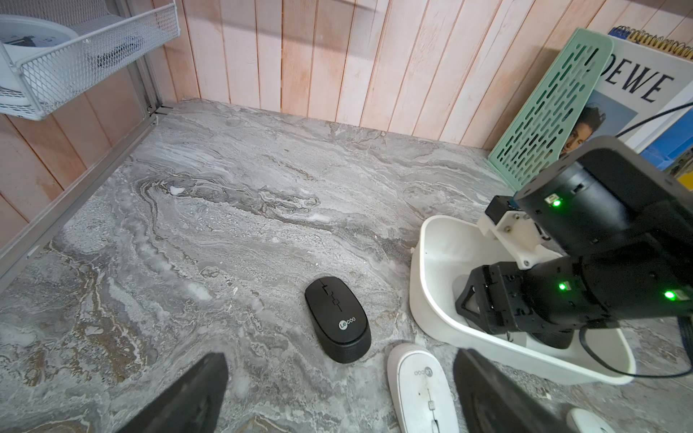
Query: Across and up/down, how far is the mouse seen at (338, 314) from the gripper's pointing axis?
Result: 0.3 cm to the left and 11.6 cm down
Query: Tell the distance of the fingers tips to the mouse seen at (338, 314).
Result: approximately 17.4 cm
